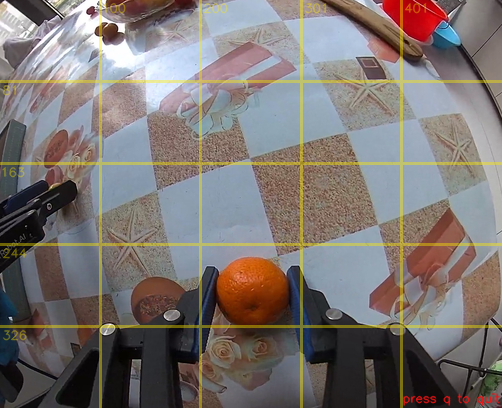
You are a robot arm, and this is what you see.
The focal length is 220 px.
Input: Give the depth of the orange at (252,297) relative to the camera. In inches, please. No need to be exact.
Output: About 4 in.
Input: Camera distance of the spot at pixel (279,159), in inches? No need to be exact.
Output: About 5 in.
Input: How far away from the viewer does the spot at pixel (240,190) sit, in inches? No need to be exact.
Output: About 5 in.
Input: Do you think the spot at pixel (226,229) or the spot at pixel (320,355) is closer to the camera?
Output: The spot at pixel (320,355).
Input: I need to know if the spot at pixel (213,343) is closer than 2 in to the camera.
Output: No.
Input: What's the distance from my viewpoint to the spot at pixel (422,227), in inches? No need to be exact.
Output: About 5 in.
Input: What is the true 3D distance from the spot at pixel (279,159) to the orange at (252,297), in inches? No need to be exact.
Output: About 3 in.
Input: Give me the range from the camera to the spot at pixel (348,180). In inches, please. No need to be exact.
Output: About 5 in.
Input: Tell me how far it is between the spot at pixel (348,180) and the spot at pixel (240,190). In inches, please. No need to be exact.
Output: About 3 in.
